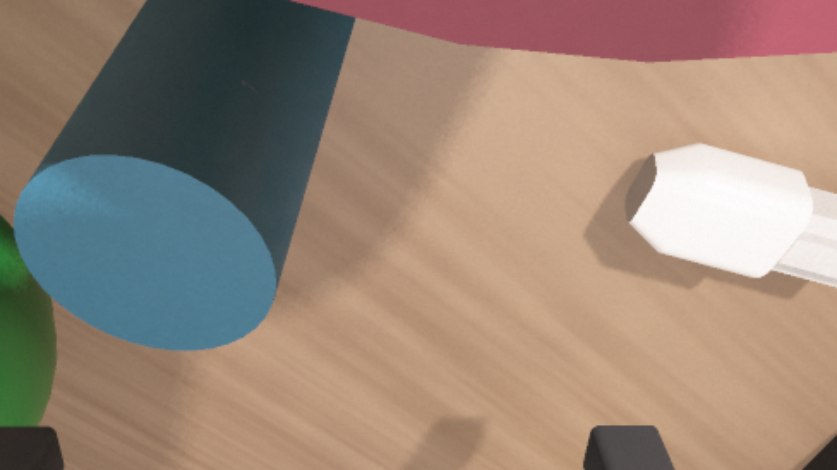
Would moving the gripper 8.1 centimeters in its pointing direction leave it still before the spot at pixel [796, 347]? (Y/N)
N

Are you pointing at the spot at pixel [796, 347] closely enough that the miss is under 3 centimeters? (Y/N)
N

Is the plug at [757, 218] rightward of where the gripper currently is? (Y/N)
Y

